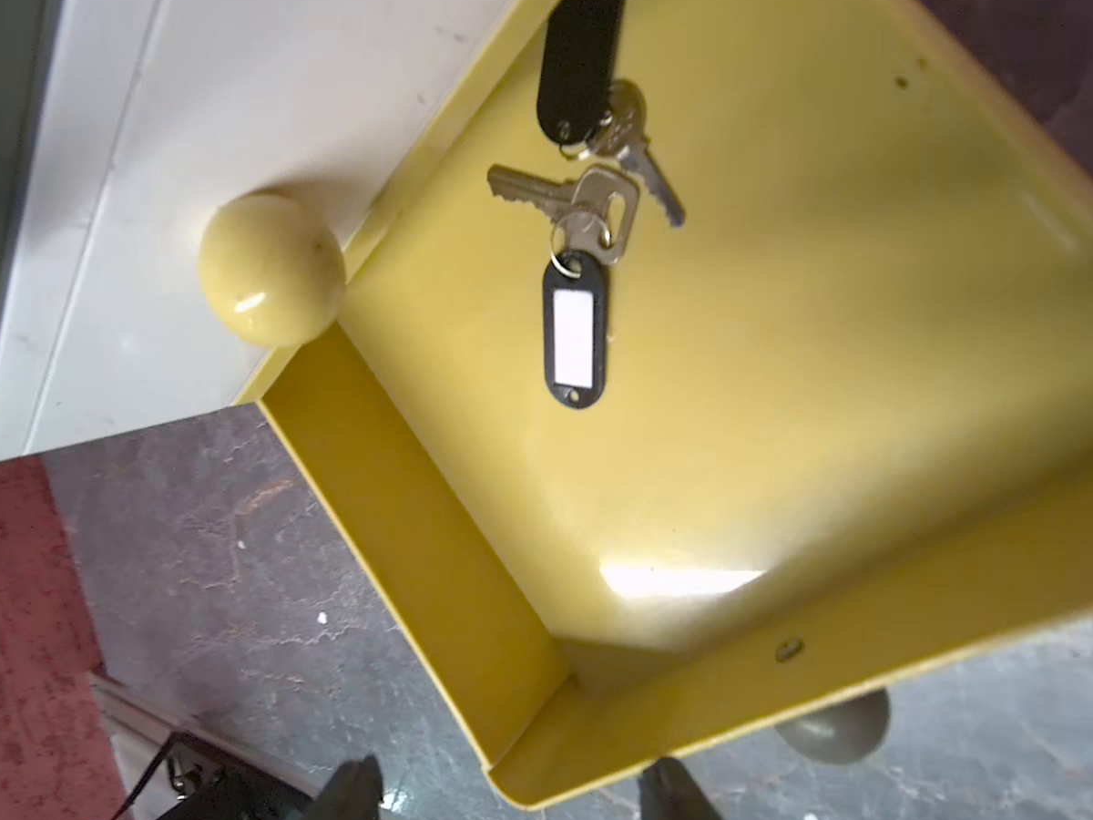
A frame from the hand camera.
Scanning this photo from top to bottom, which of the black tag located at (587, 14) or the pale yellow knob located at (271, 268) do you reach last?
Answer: the pale yellow knob
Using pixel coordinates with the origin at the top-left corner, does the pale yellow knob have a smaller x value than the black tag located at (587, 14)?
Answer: yes
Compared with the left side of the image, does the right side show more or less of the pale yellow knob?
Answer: less
